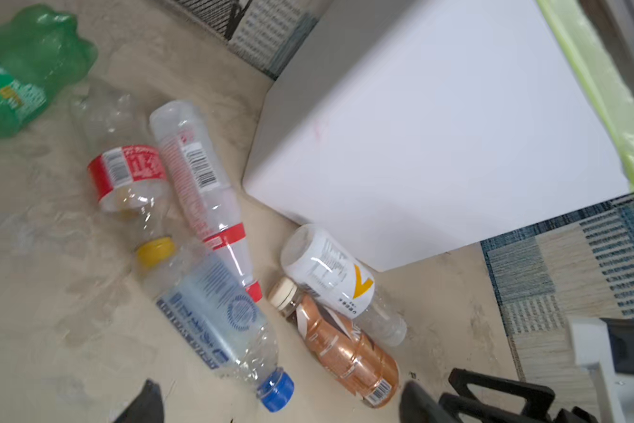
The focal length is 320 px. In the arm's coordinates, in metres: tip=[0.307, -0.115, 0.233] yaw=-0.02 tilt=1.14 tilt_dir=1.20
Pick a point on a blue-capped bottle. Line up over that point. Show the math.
Blue-capped bottle: at (219, 329)
Going straight down, the gripper lands at: (115, 415)
Error right in the image ≈ 0.051 m
Error up in the image ≈ 0.056 m
Image right, in the arm's axes = (cos(yaw), sin(yaw)) = (cos(-0.02), sin(-0.02)) = (1.000, -0.020)
Image up, in the arm's axes = (-sin(yaw), cos(yaw)) = (0.020, 1.000)
Move = error right * image right + error up * image up = 0.051 * (1.000, -0.020) + 0.056 * (0.020, 1.000) = (0.052, 0.055) m
Goal = tip + move = (0.307, -0.115) + (0.052, 0.055) = (0.359, -0.060) m
Distance to move = sqrt(0.052^2 + 0.055^2) = 0.076 m
Lined up to begin with (within 0.02 m)? 0.076 >= 0.02, so no
